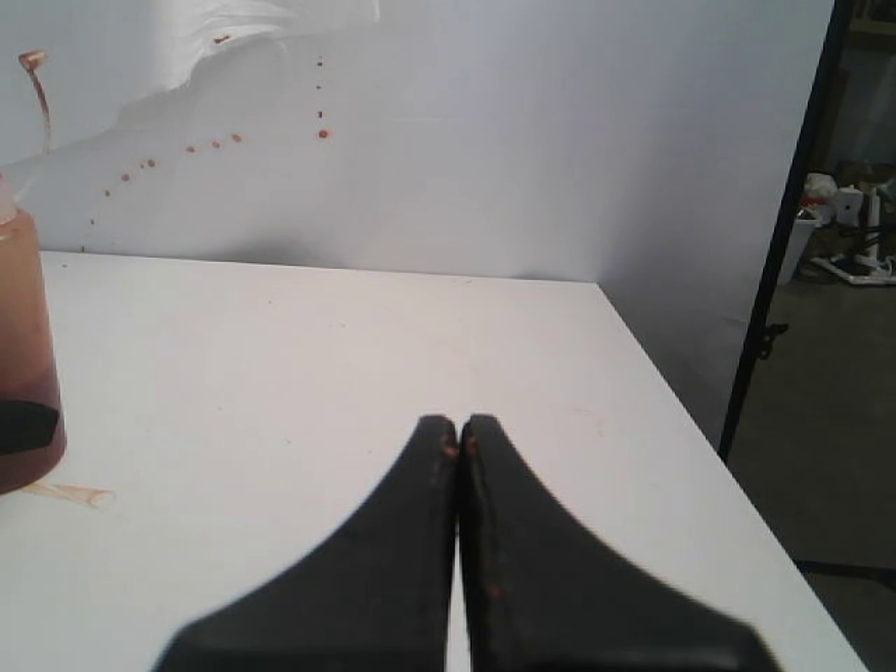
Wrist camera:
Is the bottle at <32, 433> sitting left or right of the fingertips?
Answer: left
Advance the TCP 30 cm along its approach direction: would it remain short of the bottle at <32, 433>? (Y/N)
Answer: N.
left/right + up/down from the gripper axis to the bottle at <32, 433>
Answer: 19.7 cm to the left and 9.9 cm down.
